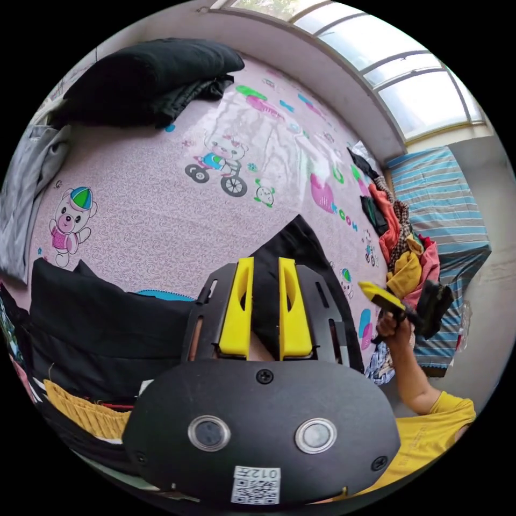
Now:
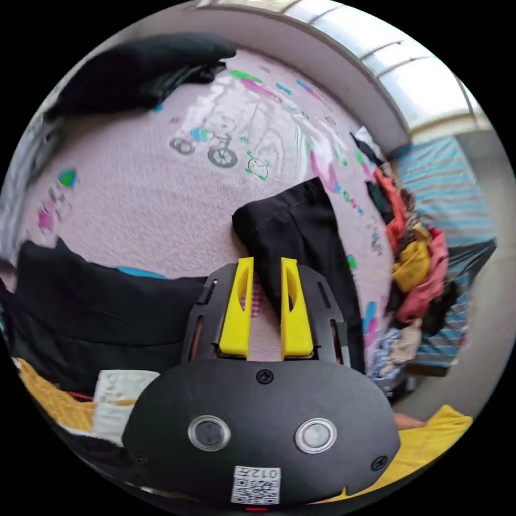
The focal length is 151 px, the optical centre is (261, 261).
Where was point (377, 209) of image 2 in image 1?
[371, 222]
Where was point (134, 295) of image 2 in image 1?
[170, 317]
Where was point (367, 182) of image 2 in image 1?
[362, 197]
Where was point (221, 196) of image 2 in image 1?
[235, 225]
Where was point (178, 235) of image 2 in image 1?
[199, 261]
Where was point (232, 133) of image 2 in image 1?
[241, 159]
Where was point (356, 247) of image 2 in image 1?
[351, 261]
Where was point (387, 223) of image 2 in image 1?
[381, 235]
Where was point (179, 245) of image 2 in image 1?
[201, 270]
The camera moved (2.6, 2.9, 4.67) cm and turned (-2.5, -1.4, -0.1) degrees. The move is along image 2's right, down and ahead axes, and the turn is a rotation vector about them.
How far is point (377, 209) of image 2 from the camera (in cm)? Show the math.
In image 1: (371, 222)
Lens distortion: too large to triangulate
Depth by eye ≈ 64.9 cm
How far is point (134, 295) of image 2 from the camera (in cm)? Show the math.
In image 1: (170, 317)
Lens distortion: too large to triangulate
Depth by eye ≈ 13.5 cm
